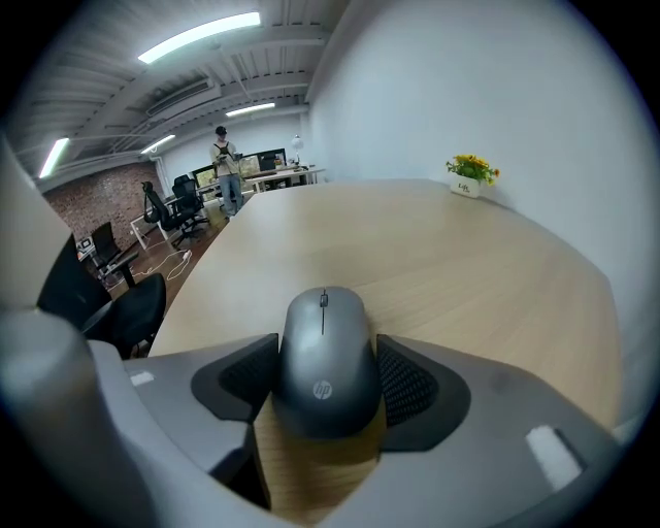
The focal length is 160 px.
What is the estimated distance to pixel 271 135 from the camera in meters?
4.39

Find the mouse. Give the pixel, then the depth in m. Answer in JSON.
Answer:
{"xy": [323, 341], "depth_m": 0.081}

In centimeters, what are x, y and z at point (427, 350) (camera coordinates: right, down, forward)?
(4.7, 4.3, 6.2)

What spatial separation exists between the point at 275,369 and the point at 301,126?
6.47m

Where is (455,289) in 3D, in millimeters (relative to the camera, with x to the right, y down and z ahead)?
(134, 29, 138)

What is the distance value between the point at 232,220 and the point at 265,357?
16.51 inches

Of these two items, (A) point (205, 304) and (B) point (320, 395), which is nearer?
(B) point (320, 395)

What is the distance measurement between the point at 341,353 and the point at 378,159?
169.8 cm

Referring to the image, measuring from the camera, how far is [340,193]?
0.51m

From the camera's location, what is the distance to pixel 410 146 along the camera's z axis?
885 millimetres

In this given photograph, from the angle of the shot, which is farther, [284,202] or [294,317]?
[284,202]

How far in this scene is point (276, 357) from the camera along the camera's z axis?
8.2cm

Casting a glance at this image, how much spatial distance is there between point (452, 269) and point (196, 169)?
767.6 centimetres

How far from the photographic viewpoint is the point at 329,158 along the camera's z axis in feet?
8.90

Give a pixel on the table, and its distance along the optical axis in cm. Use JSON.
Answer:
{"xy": [454, 263], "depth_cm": 17.2}

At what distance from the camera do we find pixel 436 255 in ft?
0.62

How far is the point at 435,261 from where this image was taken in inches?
7.02

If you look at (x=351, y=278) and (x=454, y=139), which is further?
(x=454, y=139)

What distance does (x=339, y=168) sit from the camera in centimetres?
239.1
